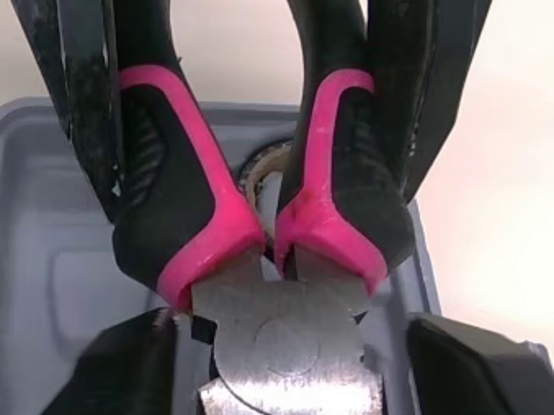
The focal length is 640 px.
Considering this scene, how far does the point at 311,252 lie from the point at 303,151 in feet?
0.06

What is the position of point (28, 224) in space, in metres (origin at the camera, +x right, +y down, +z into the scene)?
(-0.069, 0.005, 0.173)

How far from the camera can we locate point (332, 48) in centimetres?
11.6

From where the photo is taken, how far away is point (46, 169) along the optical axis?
0.601 ft

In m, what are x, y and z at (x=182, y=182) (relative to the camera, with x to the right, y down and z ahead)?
(-0.014, -0.003, 0.092)

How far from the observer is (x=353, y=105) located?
10.7 centimetres

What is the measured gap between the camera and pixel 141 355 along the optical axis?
88mm

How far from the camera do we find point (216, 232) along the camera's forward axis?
0.09 metres

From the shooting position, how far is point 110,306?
0.525 feet

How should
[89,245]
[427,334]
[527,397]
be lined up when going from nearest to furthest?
[527,397], [427,334], [89,245]

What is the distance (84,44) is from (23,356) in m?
0.10

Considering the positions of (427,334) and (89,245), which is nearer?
(427,334)

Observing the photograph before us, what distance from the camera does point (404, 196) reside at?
0.11m

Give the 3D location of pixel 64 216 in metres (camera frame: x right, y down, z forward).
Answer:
(-0.060, 0.003, 0.177)

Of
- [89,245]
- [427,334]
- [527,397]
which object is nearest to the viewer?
[527,397]

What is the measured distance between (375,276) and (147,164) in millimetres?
37

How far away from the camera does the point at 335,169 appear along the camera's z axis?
0.319 ft

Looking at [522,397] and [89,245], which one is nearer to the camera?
[522,397]

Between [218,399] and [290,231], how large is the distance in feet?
0.09

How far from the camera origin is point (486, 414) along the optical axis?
0.263 feet

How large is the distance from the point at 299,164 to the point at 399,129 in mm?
19
